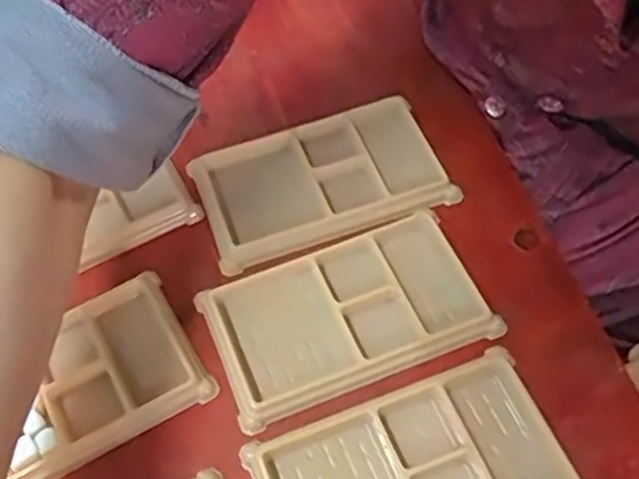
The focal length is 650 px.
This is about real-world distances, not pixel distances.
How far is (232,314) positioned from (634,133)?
0.701ft

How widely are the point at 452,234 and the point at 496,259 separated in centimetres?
2.6

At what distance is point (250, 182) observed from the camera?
0.37m

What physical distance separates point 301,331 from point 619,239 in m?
0.20

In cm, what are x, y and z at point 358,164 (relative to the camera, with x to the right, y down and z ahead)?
(2.2, -4.2, 37.7)

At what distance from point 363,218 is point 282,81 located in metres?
0.12

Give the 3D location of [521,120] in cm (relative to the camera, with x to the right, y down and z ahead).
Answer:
(11.3, -6.6, 38.4)

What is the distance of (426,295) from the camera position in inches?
13.36

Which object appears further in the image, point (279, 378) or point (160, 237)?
point (160, 237)

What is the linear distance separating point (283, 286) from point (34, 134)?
15.7 centimetres

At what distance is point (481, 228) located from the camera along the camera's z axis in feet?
1.20

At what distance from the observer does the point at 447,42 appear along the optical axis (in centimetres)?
42.0

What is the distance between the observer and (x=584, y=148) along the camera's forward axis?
0.38 m

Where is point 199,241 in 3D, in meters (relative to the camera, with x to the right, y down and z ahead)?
(-0.068, 0.001, 0.363)

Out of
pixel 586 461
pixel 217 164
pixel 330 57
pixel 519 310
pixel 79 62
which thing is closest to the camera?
pixel 79 62

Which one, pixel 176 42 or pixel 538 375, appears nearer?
pixel 176 42

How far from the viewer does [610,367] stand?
32.7 centimetres

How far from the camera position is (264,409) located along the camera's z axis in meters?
0.30

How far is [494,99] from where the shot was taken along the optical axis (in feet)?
1.28

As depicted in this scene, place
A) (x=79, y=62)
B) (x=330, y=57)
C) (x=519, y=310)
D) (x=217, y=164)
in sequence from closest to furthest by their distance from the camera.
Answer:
(x=79, y=62)
(x=519, y=310)
(x=217, y=164)
(x=330, y=57)

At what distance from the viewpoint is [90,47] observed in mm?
221

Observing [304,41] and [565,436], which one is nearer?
[565,436]

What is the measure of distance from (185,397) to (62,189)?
0.12 m
